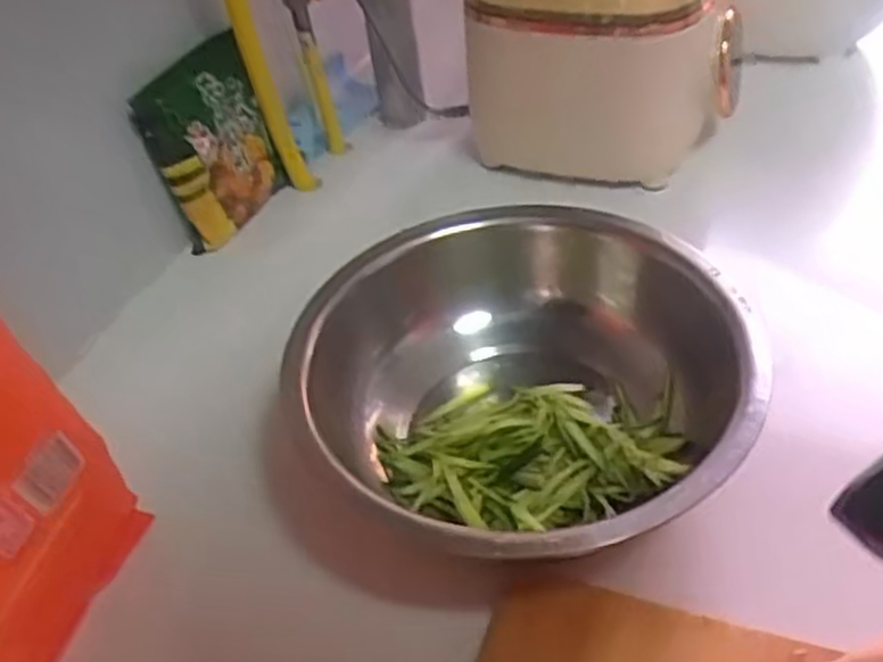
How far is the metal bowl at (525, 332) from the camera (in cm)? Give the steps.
Endpoints: (281, 381), (772, 381)
Actual span ≈ 31.3 cm
Span in pixels = 772 - 281 = 491 px
Focal length ≈ 860 px
Distance = focal length × actual span / span in pixels = 860 × 31.3 / 491 = 54.8 cm
